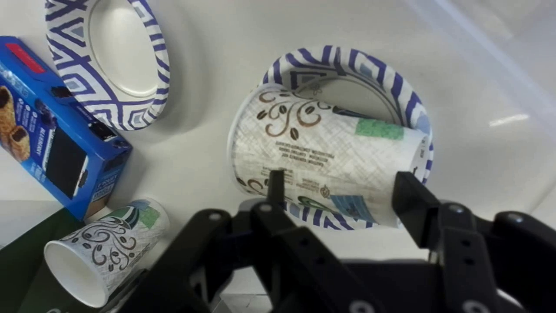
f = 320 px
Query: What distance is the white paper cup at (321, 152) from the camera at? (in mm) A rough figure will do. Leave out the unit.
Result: 183
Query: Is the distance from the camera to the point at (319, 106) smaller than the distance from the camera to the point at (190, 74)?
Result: Yes.
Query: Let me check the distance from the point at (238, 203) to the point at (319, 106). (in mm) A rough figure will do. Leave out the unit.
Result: 193
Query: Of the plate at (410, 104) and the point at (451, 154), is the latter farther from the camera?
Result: Yes.
